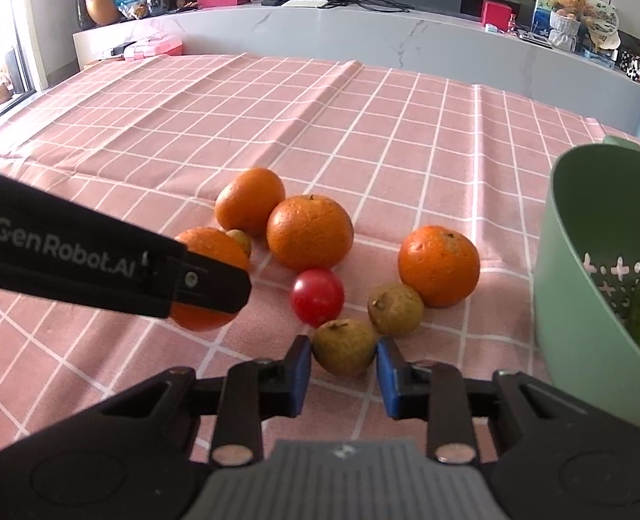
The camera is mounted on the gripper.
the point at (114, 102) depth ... 418 millimetres
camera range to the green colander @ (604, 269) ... 203 millimetres
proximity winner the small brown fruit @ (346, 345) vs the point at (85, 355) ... the small brown fruit @ (346, 345)
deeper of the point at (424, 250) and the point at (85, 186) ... the point at (85, 186)
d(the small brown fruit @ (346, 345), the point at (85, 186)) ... 274 millimetres
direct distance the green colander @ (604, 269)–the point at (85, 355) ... 322 millimetres
